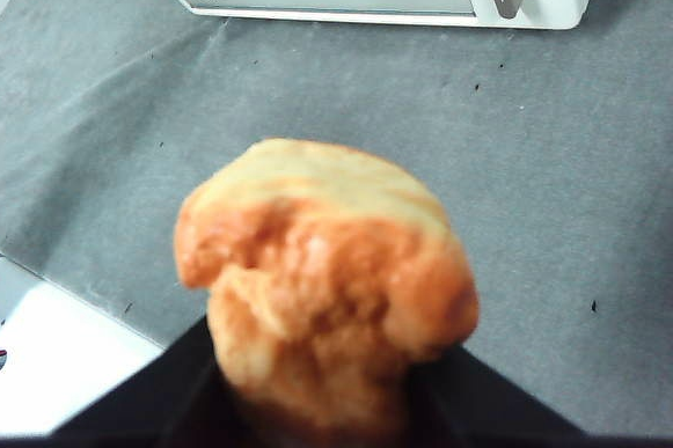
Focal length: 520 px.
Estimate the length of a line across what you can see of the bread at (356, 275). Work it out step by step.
True size ≈ 4.2 cm
Opposite edges: (213, 341), (453, 232)
Apparent size = √((453 - 213)² + (341 - 232)²) = 264 px
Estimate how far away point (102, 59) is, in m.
0.620
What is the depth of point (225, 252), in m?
0.078
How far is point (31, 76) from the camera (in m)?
0.681
